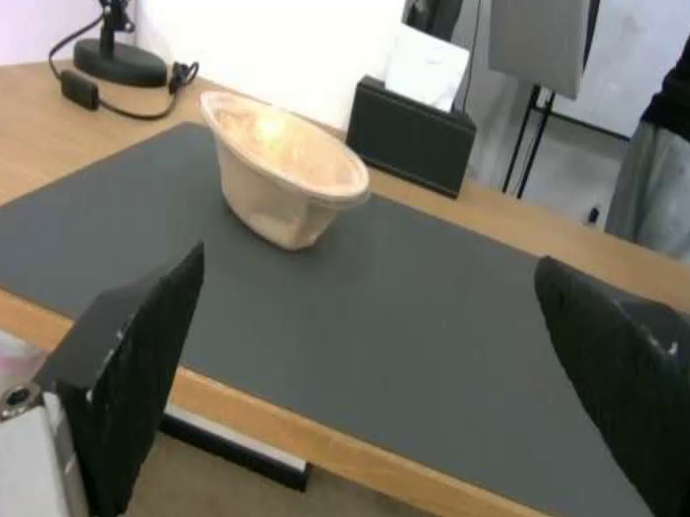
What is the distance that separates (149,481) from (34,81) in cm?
84.3

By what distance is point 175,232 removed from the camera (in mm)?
376

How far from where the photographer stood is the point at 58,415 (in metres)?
0.074

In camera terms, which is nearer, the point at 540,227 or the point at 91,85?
the point at 91,85

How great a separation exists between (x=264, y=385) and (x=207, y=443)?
1.091m

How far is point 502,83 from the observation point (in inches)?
112.14

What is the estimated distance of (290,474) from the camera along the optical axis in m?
1.259

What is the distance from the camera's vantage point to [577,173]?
2.838m

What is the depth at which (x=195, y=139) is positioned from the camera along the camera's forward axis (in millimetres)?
563

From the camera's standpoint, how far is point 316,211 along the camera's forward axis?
0.370 meters

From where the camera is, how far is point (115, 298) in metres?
0.097

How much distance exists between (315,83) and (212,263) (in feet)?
1.833

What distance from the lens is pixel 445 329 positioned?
1.252 feet

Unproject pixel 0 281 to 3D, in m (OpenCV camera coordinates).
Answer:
(-0.222, 0.011, 0.269)

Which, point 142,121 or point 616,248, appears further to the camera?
point 616,248

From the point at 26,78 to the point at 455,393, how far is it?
61.5 centimetres

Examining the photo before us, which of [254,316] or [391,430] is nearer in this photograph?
[391,430]

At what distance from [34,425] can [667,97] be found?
151.5 cm

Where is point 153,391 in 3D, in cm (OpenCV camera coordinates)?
(-4.5, 2.4, 10.0)

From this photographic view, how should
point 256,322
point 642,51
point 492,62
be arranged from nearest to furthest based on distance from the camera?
point 256,322
point 492,62
point 642,51

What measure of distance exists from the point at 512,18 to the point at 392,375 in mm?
1916

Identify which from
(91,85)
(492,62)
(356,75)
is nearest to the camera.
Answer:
(91,85)

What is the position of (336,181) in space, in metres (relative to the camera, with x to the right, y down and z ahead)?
(-0.010, -0.059, 0.442)
